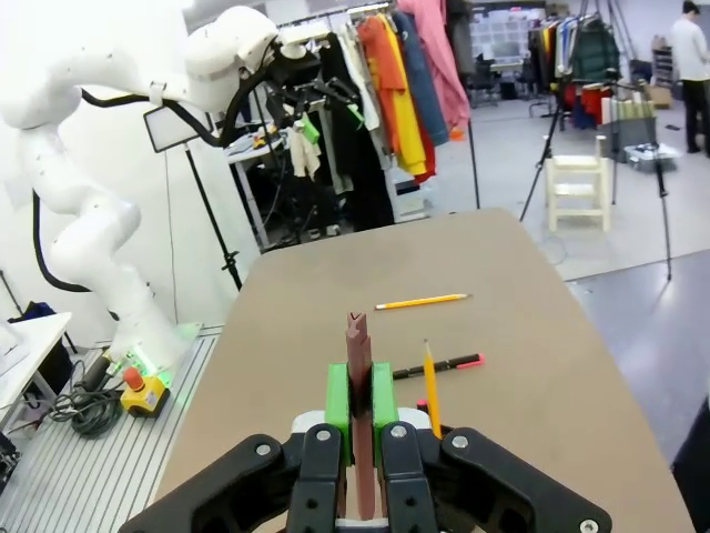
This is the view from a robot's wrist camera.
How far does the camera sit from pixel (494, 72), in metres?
5.57m

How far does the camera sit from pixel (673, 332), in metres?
1.50m

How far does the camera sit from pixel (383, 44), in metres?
1.53m

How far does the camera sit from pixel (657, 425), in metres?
1.17m

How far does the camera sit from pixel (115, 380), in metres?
0.80m

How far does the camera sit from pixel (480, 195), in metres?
3.10m

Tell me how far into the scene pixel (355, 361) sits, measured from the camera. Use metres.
0.14m

